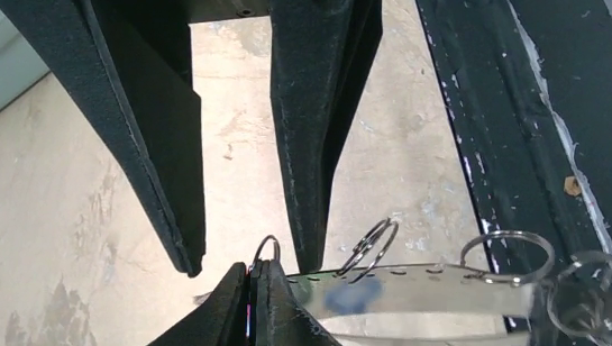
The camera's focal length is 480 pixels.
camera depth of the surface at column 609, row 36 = 0.313 meters
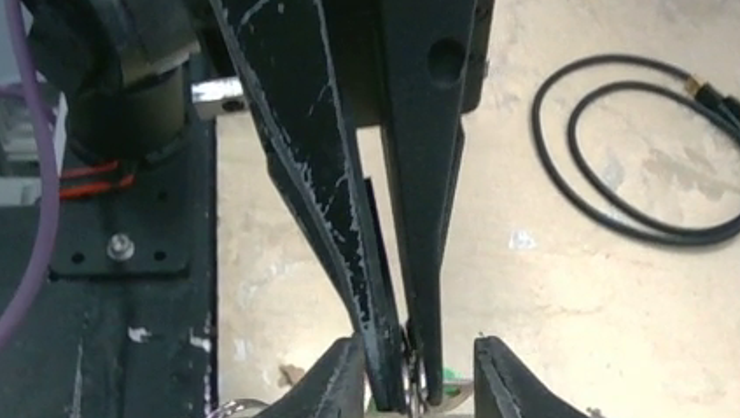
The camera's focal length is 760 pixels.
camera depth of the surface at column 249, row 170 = 0.467 meters
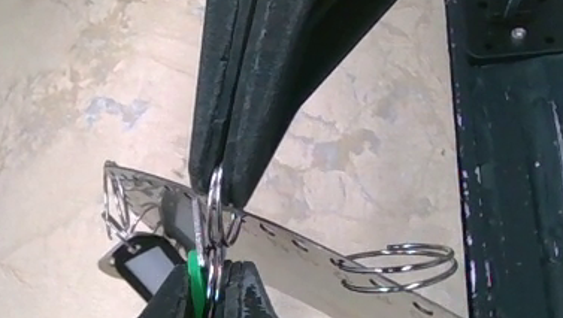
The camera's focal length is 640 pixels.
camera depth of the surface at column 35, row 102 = 0.545 meters
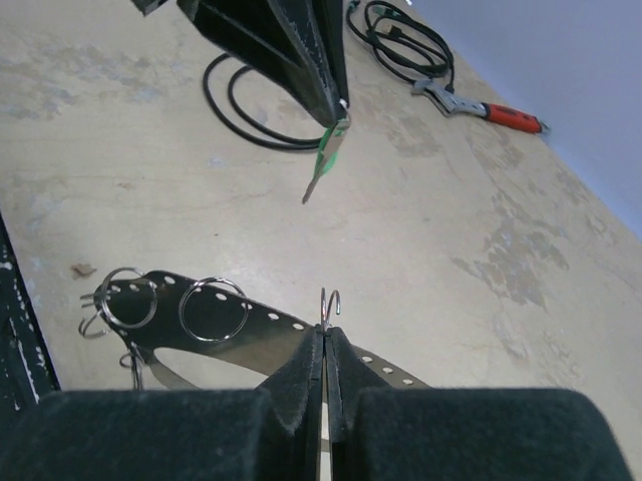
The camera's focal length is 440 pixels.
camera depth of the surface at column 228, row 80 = 0.509 meters
